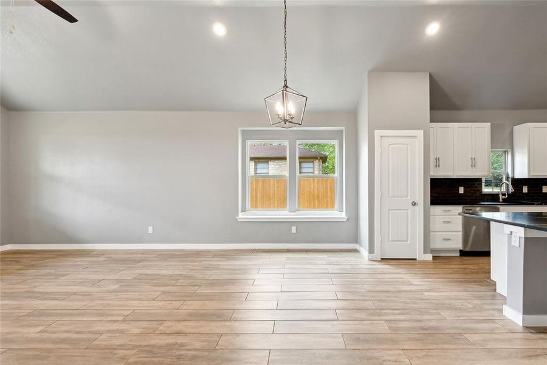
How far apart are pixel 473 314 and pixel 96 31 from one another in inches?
223

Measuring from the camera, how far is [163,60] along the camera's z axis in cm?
486

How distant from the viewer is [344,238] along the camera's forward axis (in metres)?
5.80

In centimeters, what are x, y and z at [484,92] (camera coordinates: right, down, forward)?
(358, -153, 532)

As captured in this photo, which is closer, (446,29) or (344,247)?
(446,29)

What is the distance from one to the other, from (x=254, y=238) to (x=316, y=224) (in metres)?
1.17

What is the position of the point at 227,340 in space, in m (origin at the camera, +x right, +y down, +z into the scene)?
(-0.35, 1.19, 2.35)

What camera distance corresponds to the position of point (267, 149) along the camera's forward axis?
20.3ft

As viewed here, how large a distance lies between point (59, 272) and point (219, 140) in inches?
125

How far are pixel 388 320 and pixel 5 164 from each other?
6884 millimetres

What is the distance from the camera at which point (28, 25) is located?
14.4 ft

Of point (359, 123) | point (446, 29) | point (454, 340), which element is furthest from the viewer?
point (359, 123)

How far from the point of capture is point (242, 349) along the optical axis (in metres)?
2.23

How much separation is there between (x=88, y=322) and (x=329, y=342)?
204 cm

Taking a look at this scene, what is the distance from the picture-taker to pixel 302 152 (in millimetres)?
6180

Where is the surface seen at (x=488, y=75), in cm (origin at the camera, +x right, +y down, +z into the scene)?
(342, -170, 498)

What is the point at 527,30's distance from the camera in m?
4.36

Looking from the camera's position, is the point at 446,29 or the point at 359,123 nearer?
the point at 446,29

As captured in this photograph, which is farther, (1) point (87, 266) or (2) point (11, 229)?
(2) point (11, 229)

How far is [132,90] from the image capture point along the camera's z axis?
17.7 ft

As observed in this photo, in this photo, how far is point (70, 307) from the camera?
9.98ft

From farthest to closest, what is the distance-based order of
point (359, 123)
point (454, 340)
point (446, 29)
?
point (359, 123) → point (446, 29) → point (454, 340)

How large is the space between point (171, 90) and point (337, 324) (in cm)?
454
